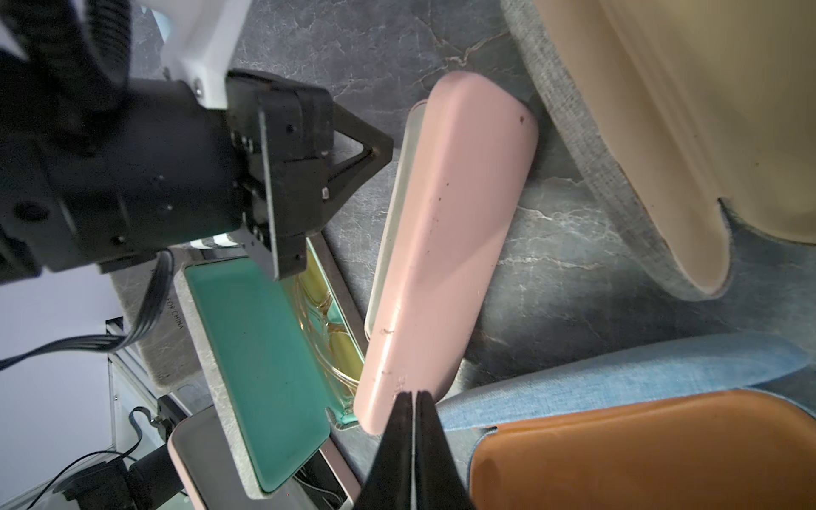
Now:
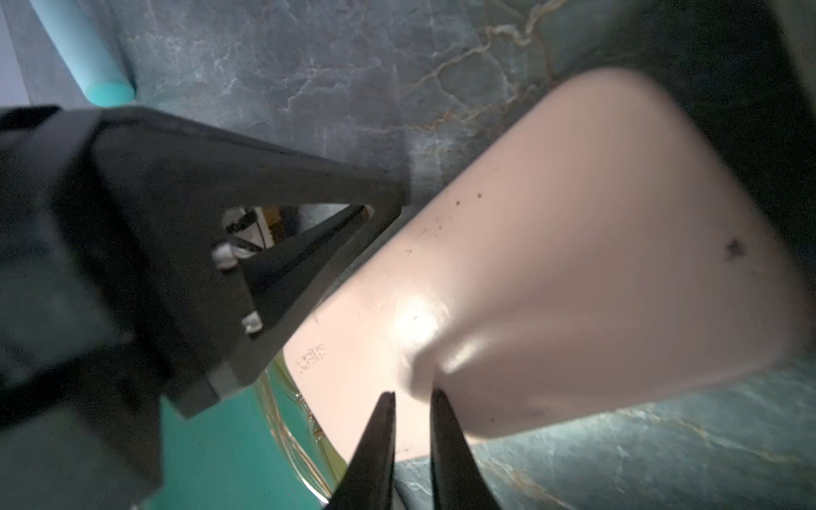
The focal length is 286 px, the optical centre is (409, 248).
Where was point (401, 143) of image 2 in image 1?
[401, 118]
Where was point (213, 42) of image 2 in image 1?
[287, 64]
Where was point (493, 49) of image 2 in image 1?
[449, 67]
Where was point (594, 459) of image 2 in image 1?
[509, 298]
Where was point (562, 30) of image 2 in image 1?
[478, 59]
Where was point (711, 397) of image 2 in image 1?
[559, 239]
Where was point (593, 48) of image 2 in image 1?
[492, 67]
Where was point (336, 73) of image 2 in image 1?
[366, 81]
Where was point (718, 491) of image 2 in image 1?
[569, 298]
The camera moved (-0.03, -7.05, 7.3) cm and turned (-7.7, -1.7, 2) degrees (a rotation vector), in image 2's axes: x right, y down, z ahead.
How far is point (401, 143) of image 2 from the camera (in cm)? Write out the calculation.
Same point in image 1: (401, 118)
Lens distortion: small, but non-square pixels can throw off triangulation
Estimated depth ≈ 10.9 cm
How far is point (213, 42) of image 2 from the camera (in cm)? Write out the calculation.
Same point in image 1: (287, 64)
Lens distortion: small, but non-square pixels can throw off triangulation
Estimated depth ≈ 14.1 cm
